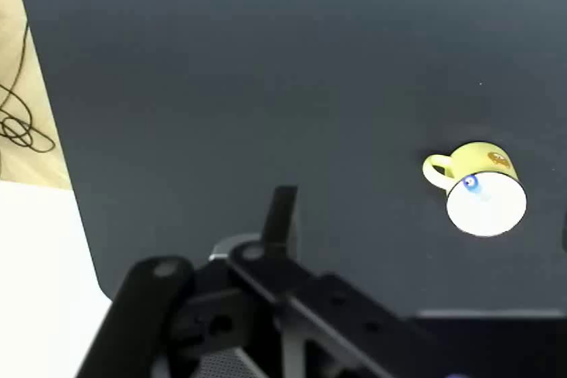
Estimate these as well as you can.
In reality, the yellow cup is 0.09 m wide.
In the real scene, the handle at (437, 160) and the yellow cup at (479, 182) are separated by 0.08 m, point to point.
